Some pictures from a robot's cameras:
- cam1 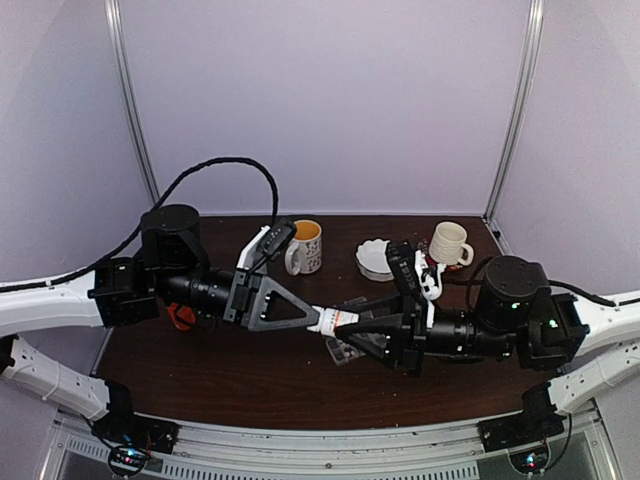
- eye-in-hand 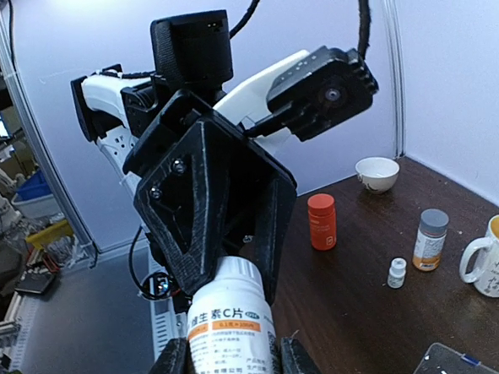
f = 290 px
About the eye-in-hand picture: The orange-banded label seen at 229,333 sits 0.083 meters from the camera.
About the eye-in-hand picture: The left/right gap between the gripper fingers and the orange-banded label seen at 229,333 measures 0.003 meters left.
